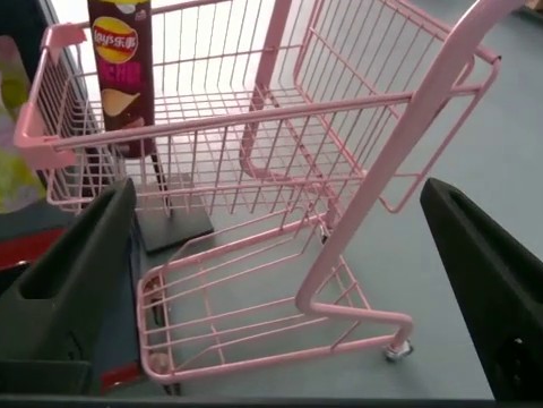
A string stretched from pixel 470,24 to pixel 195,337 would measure 83 centimeters.
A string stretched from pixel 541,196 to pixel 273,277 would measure 114 centimeters.
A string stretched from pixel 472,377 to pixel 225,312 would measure 66 centimeters.
